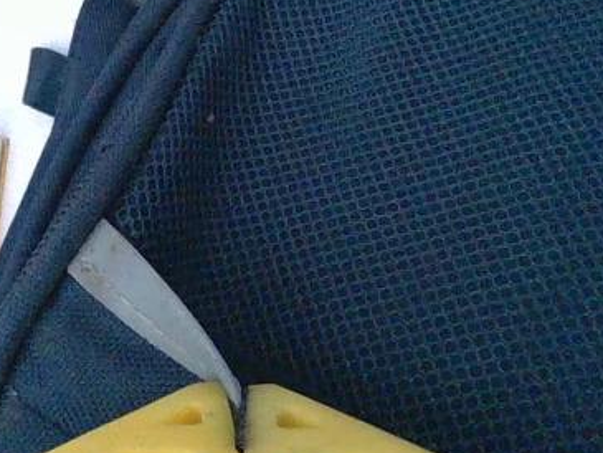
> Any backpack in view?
Yes
